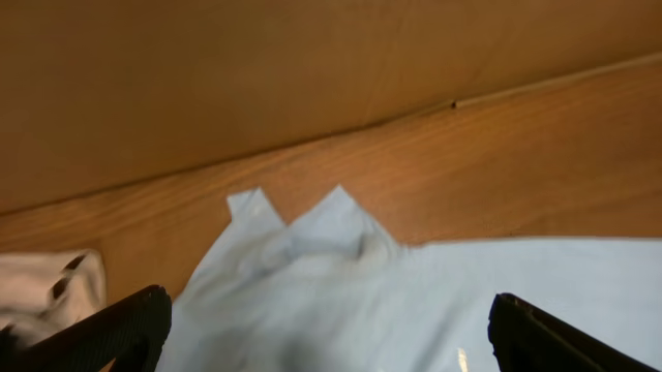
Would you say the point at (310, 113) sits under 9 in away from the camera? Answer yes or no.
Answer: no
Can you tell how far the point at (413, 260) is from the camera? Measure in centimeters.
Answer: 34.9 cm or so.
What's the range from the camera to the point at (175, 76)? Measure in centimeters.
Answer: Looks like 22.6 cm.
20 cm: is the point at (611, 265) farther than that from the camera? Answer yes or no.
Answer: yes
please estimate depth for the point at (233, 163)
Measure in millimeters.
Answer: It's 364 mm away.
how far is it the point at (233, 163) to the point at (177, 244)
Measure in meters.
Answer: I'd say 0.099 m.
